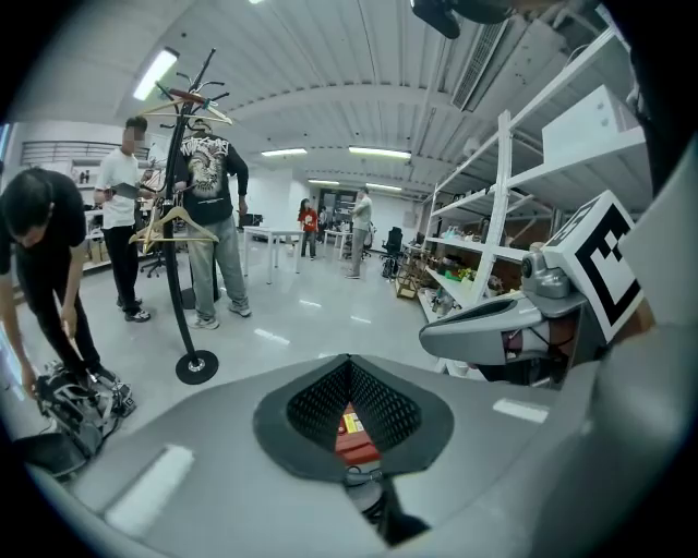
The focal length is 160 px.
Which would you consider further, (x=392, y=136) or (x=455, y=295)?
(x=392, y=136)

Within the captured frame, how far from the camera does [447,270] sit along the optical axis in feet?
5.796

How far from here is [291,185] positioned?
16.316 ft

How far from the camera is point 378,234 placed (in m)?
5.622

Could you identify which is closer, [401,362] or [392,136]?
[401,362]

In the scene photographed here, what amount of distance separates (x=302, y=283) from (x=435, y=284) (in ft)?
6.956

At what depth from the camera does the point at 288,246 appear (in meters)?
4.113

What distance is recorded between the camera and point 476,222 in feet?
6.596

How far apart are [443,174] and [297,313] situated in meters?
4.876

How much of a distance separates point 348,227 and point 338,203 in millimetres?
1481

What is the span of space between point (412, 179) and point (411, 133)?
250.6 centimetres

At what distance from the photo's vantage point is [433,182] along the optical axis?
443.9cm

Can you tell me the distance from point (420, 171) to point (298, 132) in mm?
3286

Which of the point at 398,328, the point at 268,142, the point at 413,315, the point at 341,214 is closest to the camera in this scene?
the point at 398,328

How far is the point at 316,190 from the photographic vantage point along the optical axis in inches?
215.91

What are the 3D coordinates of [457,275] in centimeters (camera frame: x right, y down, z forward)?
(123.5, -1.2, 165.3)

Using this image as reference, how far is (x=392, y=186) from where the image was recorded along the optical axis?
5.000 metres

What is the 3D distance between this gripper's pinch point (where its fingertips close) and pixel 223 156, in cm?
138.2

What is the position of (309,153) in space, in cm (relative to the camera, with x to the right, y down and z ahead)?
(-104.8, -337.7, 383.6)

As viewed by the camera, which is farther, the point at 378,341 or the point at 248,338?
the point at 378,341

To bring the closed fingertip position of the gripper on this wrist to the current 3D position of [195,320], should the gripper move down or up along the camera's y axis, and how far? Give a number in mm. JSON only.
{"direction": "down", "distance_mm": 325}

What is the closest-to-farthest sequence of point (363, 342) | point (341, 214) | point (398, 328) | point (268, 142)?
point (363, 342) < point (398, 328) < point (268, 142) < point (341, 214)

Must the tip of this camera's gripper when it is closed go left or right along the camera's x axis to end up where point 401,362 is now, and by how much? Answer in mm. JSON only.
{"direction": "right", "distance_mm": 434}

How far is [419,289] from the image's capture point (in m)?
2.529

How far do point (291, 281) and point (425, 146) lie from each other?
368.6cm

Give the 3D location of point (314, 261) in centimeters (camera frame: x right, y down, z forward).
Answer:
(-80.5, -37.3, 396.9)

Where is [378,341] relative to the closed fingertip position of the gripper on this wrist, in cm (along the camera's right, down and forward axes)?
(28.1, 55.1, 133.3)
